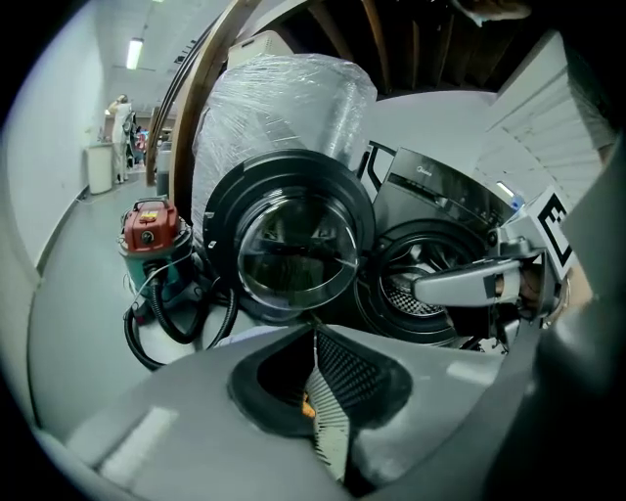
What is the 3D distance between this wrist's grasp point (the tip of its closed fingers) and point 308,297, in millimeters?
287

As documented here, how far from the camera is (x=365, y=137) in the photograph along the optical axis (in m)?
0.459

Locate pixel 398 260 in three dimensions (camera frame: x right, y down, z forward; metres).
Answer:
(0.533, 0.046, 0.863)

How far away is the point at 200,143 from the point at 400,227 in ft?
2.728

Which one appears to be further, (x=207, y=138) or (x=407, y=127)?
(x=407, y=127)

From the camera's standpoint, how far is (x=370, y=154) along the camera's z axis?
3.033ft

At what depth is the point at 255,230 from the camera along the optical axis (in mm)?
265

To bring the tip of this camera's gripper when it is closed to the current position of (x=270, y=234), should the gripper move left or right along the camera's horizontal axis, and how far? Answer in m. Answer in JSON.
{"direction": "left", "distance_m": 0.097}

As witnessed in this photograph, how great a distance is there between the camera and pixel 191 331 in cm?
44.8

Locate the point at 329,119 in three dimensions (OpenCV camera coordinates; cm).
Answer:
(4.1, -38.3, 33.6)

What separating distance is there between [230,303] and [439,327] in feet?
2.515

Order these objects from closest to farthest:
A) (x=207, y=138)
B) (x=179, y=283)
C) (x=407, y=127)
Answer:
(x=207, y=138) → (x=179, y=283) → (x=407, y=127)

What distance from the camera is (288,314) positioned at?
63.6 centimetres

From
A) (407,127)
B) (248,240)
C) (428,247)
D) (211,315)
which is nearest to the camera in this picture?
(248,240)

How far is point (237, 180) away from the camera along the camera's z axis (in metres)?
0.265

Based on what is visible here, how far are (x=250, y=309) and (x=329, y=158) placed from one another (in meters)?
0.649

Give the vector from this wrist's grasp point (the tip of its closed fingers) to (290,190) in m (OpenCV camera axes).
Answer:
(-0.056, -0.183, 0.175)

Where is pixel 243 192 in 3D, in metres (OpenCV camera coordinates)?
(-0.148, -0.127, 0.275)

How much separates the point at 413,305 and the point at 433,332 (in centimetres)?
14.7

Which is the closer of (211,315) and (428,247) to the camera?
(211,315)

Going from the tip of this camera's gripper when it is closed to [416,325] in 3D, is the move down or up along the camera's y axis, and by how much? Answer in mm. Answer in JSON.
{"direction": "down", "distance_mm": 230}

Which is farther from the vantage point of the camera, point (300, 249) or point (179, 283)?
point (179, 283)

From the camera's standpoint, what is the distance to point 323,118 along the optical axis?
0.330m

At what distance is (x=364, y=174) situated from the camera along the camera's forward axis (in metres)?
0.990

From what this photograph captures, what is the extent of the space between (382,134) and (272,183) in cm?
159.8

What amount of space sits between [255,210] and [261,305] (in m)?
0.452

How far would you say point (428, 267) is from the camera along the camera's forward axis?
0.759 meters
